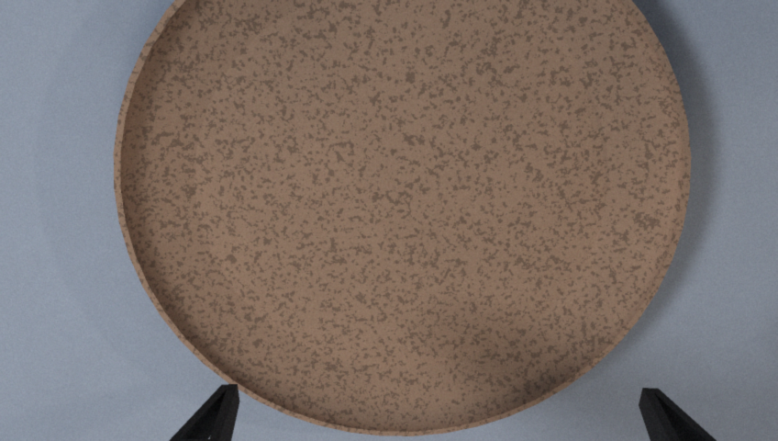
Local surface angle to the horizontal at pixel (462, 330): 0°
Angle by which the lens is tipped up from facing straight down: 23°
